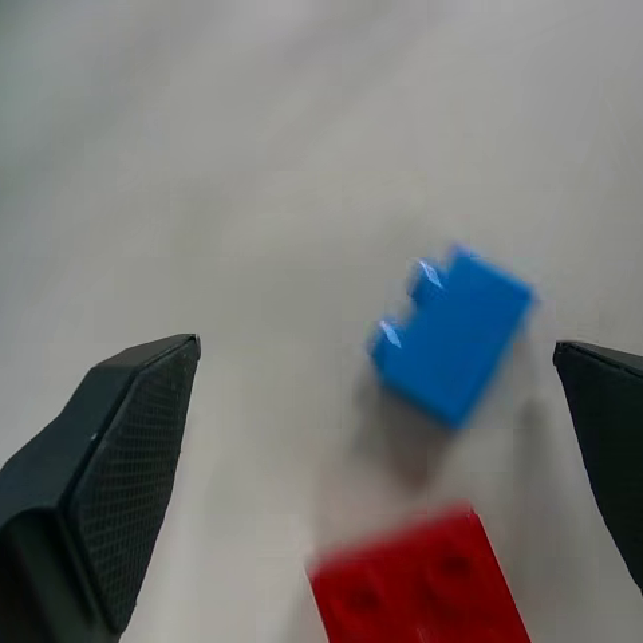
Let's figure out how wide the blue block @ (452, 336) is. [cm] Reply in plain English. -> About 2.1 centimeters.
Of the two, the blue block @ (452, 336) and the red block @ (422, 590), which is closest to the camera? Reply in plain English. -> the red block
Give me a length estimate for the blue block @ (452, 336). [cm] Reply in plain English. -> Roughly 3.4 centimeters at its longest.
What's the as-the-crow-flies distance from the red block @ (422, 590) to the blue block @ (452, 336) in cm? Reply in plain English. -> The distance is about 4.8 centimeters.
